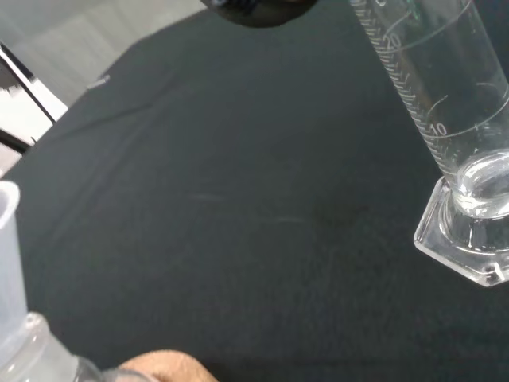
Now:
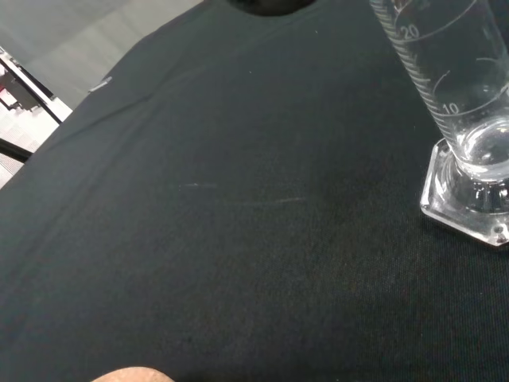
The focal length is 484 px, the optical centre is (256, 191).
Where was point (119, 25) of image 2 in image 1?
[109, 18]
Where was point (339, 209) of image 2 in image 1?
[332, 232]
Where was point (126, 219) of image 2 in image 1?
[135, 222]
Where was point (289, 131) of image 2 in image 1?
[288, 158]
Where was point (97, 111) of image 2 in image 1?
[96, 112]
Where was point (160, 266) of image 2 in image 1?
[171, 267]
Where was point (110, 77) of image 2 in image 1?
[108, 76]
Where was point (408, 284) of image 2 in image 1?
[385, 298]
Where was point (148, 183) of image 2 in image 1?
[155, 190]
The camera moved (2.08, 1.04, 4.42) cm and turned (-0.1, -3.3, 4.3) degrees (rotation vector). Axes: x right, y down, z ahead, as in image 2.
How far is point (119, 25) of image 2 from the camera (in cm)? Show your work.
In image 1: (109, 18)
Lens distortion: small
With the camera's turn undone = (109, 18) rotated by (0.1, 3.3, -4.3) degrees = (127, 30)
Parallax in x = 127 − 119 = 8 px, too small to triangulate
Estimated depth ≈ 192.7 cm
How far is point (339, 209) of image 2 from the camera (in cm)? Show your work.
In image 1: (332, 232)
Lens distortion: small
With the camera's turn undone = (332, 232) rotated by (0.1, 3.3, -4.3) degrees = (364, 225)
Parallax in x = 364 − 339 = 25 px
Pixels from centre = 364 − 256 = 108 px
Depth = (focal length × move right − pixels from centre × move ahead) / parallax = (484 × 2.08 − 108 × 4.42) / 25 = (1006.72 − 477.36) / 25 = 529.36 / 25 = 21.2 cm
